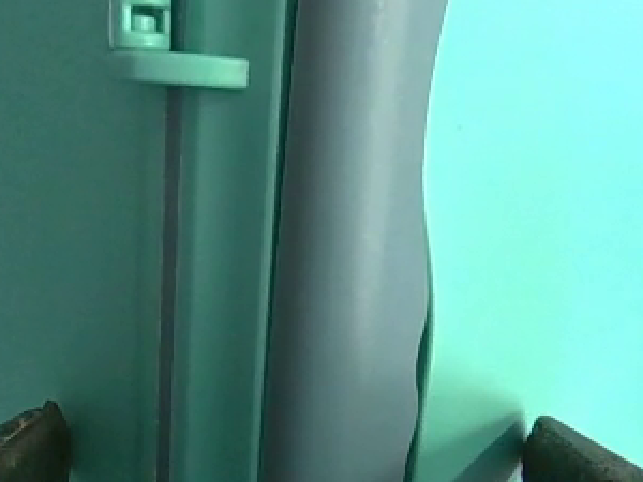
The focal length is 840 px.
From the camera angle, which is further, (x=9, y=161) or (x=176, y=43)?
(x=9, y=161)

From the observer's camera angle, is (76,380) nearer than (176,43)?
No

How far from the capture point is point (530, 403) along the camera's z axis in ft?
0.475

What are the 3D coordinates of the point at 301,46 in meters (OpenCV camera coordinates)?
(-0.003, -0.023, 0.104)

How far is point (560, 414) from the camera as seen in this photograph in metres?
0.154

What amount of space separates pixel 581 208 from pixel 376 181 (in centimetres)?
5.5

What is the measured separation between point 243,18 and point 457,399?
64mm

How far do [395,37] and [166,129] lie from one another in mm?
32

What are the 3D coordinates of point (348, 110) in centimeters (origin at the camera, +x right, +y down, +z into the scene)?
(0.3, -1.5, 10.3)

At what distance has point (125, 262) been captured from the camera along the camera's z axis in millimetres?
122

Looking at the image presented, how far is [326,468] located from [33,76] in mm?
80

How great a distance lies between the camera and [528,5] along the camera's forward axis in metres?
0.124

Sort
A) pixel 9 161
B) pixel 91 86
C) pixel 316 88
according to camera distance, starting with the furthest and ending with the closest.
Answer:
pixel 9 161, pixel 91 86, pixel 316 88

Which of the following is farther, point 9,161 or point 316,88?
point 9,161

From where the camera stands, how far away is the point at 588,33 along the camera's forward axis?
137mm

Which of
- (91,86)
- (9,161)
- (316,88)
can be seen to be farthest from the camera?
(9,161)

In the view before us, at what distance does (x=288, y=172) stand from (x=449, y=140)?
24 mm

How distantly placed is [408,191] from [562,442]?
0.047 meters

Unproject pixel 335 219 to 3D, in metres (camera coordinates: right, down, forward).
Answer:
(0.002, -0.002, 0.104)

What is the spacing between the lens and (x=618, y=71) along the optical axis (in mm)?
146

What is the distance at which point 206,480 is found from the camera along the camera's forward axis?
0.114 meters

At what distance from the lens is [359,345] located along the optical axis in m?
0.108

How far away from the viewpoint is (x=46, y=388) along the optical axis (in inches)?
5.68
